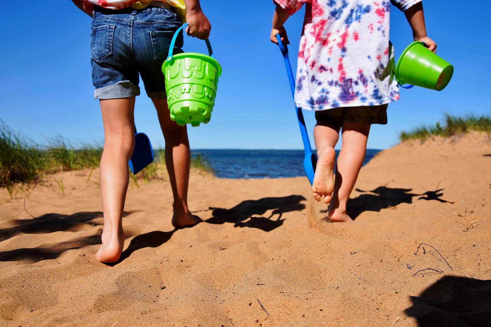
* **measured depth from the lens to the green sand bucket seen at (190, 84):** 1.2 metres.
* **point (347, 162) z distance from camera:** 1.5 metres.
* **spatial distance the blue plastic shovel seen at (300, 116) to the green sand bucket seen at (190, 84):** 0.6 metres.
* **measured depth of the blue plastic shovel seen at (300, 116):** 1.6 metres.
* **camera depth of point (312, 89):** 1.6 metres.
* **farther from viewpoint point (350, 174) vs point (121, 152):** Point (350, 174).
